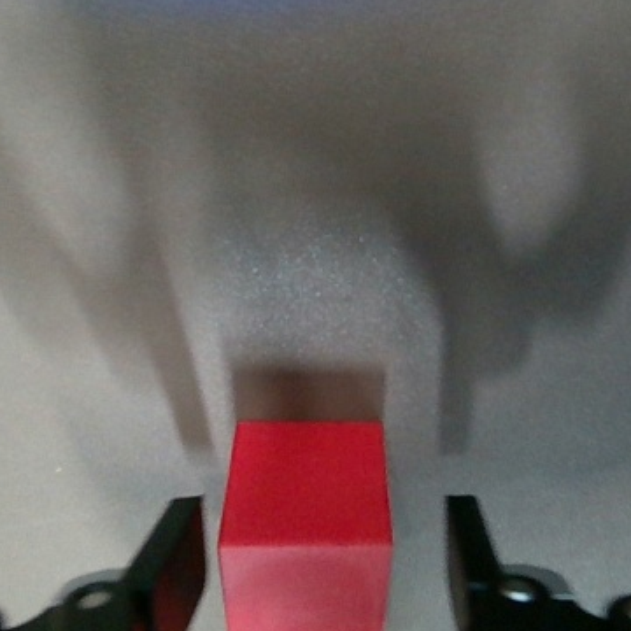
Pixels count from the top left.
<question>Distance, please: fingertips to the red cube. [m] Just the number.</question>
<answer>0.033</answer>
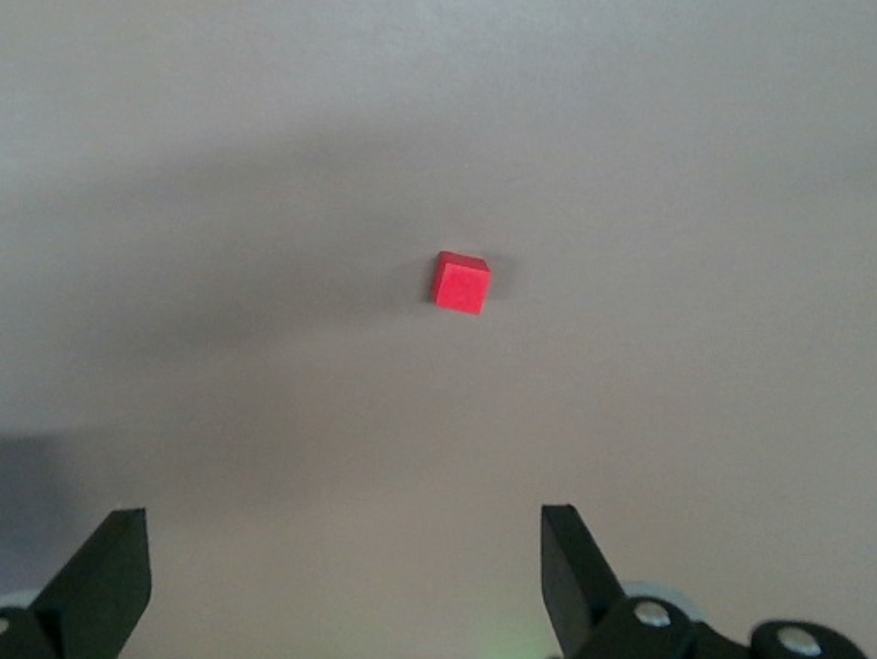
<question>Distance, please: fingertips to the red cube. [m] Just the number.</question>
<answer>0.349</answer>
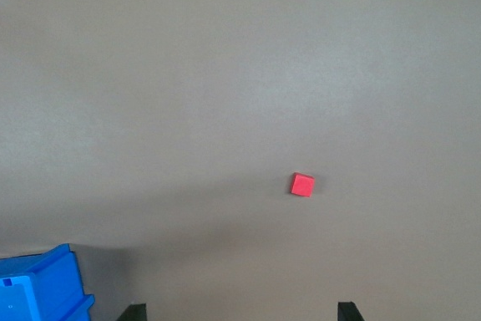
<question>Distance, please: fingertips to the red cube. [m] Just the number.</question>
<answer>0.446</answer>
